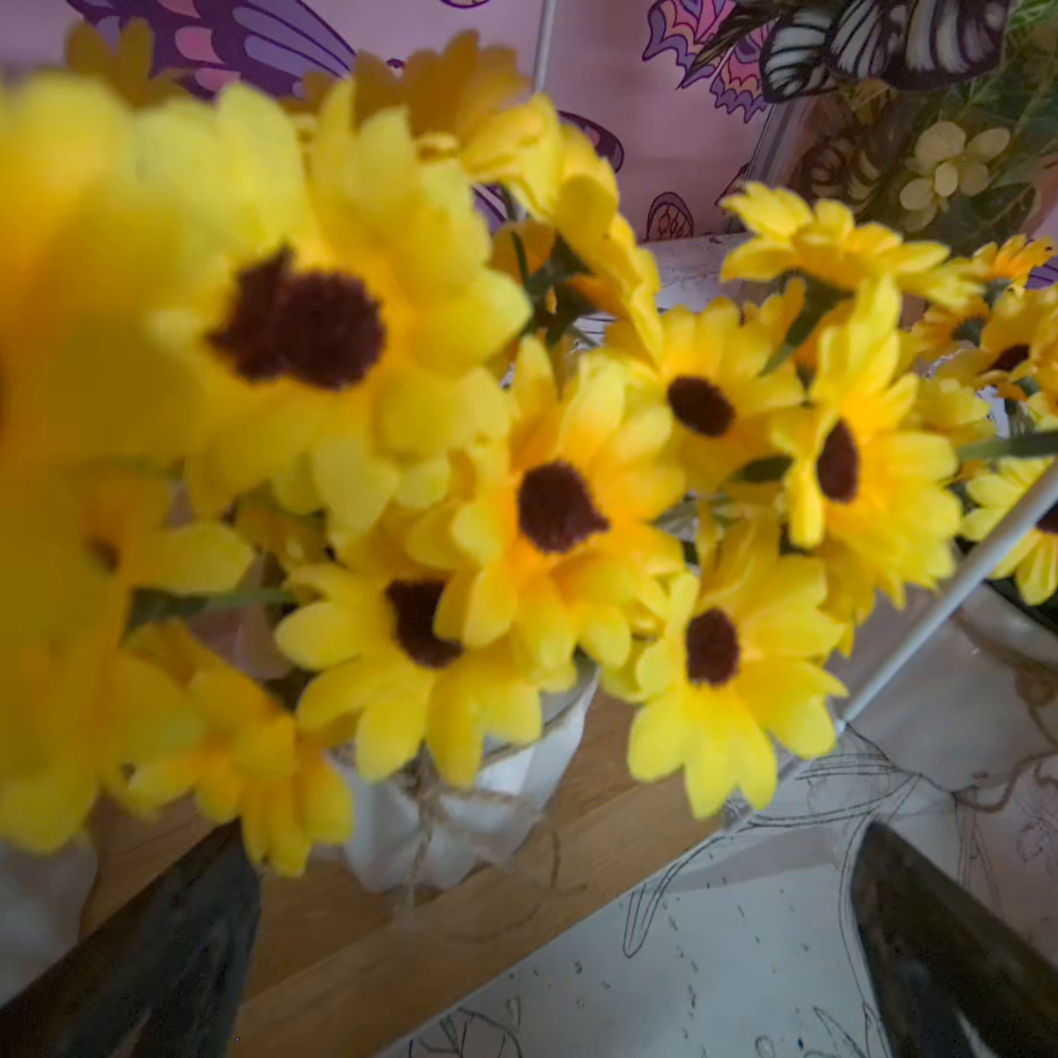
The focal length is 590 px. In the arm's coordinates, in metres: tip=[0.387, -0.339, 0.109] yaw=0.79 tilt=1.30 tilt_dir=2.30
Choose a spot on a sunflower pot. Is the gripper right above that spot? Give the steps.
Sunflower pot: pixel (965, 714)
Spot straight below the gripper: (489, 987)
Gap right in the picture ~ 0.154 m
Gap up in the picture ~ 0.071 m
Picture right, in the arm's axes = (cos(yaw), sin(yaw)) = (cos(0.79), sin(0.79)) = (0.704, 0.710)
Picture up, in the arm's axes = (-sin(yaw), cos(yaw)) = (-0.710, 0.704)
Move = gap right * picture right + gap up * picture up = 0.154 * (0.704, 0.710) + 0.071 * (-0.710, 0.704) = (0.058, 0.159) m
New position = tip + move = (0.387, -0.339) + (0.058, 0.159) = (0.445, -0.180) m
Length of the move = sqrt(0.058**2 + 0.159**2) = 0.169 m
Lined up (within 0.02 m)? 0.169 >= 0.02, so no
